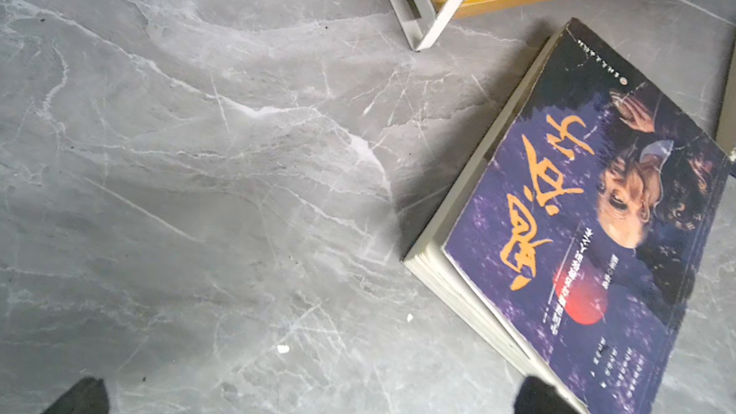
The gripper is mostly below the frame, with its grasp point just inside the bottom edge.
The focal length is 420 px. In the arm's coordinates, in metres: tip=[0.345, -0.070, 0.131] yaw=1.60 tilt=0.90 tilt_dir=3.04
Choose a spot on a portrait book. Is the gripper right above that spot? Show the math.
Portrait book: pixel (557, 249)
Going straight down, the gripper lands at: (270, 385)
Gap right in the image ≈ 0.154 m
Gap up in the image ≈ 0.061 m
Image right, in the arm's axes = (cos(yaw), sin(yaw)) = (cos(1.60), sin(1.60)) = (-0.029, 1.000)
Image up, in the arm's axes = (-sin(yaw), cos(yaw)) = (-1.000, -0.029)
Move = gap right * image right + gap up * image up = 0.154 * (-0.029, 1.000) + 0.061 * (-1.000, -0.029) = (-0.065, 0.152) m
Goal = tip + move = (0.345, -0.070) + (-0.065, 0.152) = (0.280, 0.082) m
Distance to move = sqrt((-0.065)^2 + 0.152^2) = 0.165 m
Lined up (within 0.02 m)? 0.165 >= 0.02, so no
